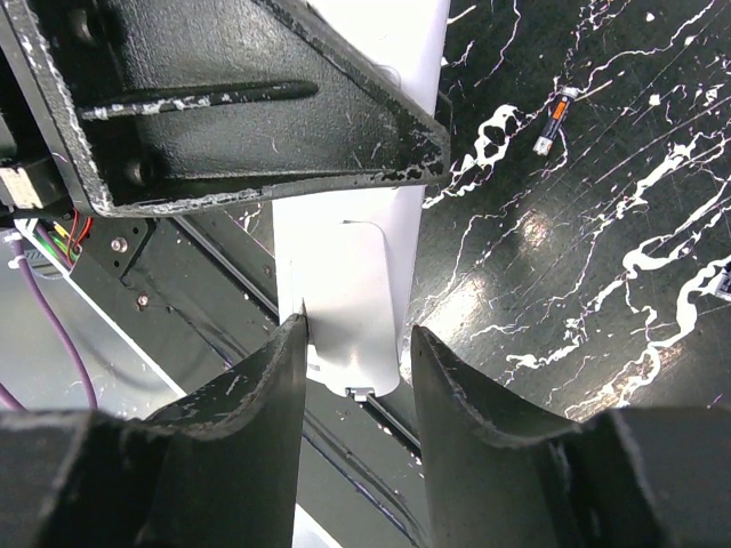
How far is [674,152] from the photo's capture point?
0.911 feet

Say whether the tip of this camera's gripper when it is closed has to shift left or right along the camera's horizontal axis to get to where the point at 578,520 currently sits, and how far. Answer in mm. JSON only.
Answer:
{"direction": "right", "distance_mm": 20}

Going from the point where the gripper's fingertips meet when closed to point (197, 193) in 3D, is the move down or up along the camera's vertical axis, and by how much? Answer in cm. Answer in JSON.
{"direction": "up", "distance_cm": 3.9}

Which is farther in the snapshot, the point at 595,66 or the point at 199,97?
the point at 595,66

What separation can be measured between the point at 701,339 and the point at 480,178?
0.593ft

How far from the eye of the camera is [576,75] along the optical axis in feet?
0.937

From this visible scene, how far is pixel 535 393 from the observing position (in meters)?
0.329

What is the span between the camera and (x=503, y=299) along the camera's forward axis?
32.4 centimetres

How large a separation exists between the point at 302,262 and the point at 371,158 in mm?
42

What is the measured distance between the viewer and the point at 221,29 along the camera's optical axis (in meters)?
0.092

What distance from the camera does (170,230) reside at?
393mm

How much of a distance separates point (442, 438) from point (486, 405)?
1.3 cm

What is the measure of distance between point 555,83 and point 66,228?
1.445ft

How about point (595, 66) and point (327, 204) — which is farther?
point (595, 66)

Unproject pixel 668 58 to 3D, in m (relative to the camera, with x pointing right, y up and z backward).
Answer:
(0.182, 0.134, -0.270)

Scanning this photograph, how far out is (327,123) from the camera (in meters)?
0.101

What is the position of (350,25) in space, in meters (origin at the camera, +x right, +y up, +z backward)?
(-0.004, 0.055, -0.096)

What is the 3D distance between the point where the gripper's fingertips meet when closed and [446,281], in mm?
194

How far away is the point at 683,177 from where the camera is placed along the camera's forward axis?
0.914 feet

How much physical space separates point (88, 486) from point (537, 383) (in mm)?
333

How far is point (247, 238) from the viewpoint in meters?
0.378

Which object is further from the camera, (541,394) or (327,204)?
(541,394)

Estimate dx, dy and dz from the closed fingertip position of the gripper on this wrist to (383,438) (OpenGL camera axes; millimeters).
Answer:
(13, -114, -222)

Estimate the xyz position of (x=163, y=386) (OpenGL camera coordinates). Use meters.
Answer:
(-0.198, -0.103, -0.427)

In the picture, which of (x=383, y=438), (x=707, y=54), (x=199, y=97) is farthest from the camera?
(x=383, y=438)

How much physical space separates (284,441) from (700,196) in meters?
0.303

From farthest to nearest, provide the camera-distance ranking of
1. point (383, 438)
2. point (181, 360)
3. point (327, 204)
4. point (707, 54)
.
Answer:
point (181, 360) > point (383, 438) > point (707, 54) > point (327, 204)
